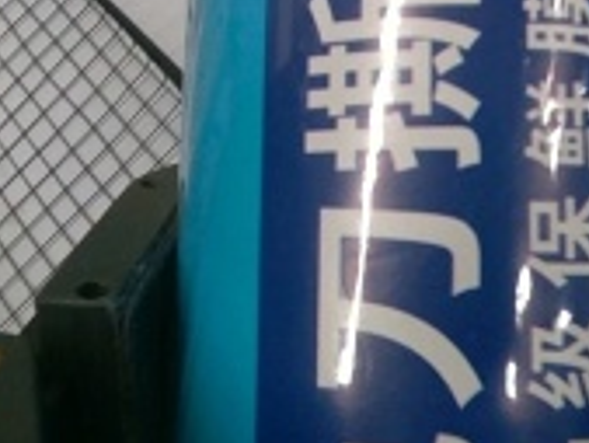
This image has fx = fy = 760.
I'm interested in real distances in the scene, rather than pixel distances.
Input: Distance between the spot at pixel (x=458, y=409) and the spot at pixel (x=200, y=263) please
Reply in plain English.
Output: The distance of the spot at pixel (x=458, y=409) from the spot at pixel (x=200, y=263) is about 28 millimeters.
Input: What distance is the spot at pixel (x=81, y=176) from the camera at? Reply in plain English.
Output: From where the picture was taken, the spot at pixel (x=81, y=176) is about 346 millimeters away.
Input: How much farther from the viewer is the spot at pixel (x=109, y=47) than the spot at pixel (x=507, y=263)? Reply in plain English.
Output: With the spot at pixel (x=507, y=263) set to zero depth, the spot at pixel (x=109, y=47) sits at 296 millimeters.
